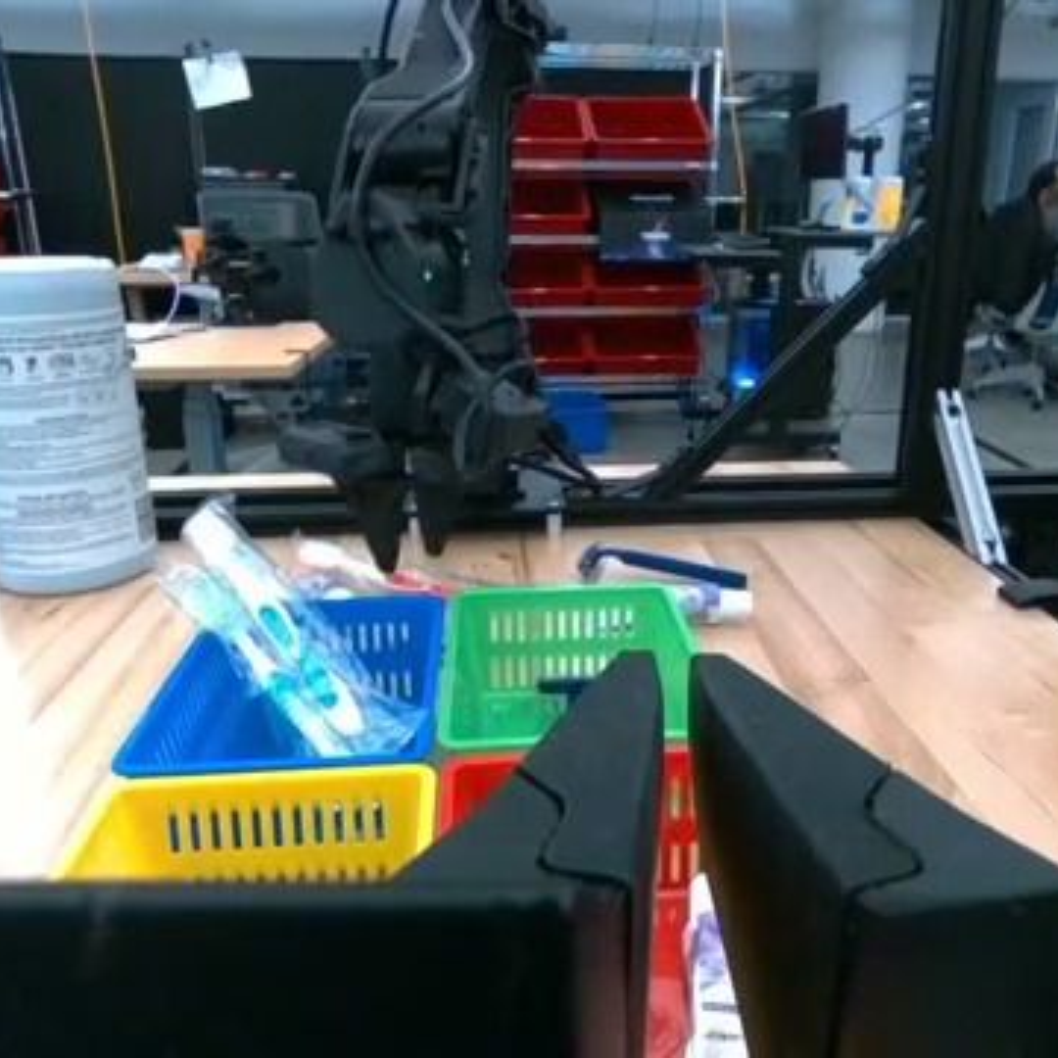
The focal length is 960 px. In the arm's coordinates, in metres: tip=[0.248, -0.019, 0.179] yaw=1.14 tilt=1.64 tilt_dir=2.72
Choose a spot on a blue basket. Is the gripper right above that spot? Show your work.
Blue basket: pixel (207, 733)
Where the gripper would land: below the picture
Gap right in the picture ≈ -0.168 m
Gap up in the picture ≈ 0.255 m
Picture right, in the arm's axes = (cos(yaw), sin(yaw)) = (cos(1.14), sin(1.14)) = (0.418, 0.909)
Picture up, in the arm's axes = (-sin(yaw), cos(yaw)) = (-0.909, 0.418)
Move = gap right × picture right + gap up × picture up = -0.168 × (0.418, 0.909) + 0.255 × (-0.909, 0.418) = (-0.302, -0.046) m
New position = tip + move = (0.248, -0.019) + (-0.302, -0.046) = (-0.054, -0.065) m
Distance to move = √((-0.302)² + (-0.046)²) = 0.305 m
Lined up (within 0.02 m)? 0.305 ≥ 0.02, so no
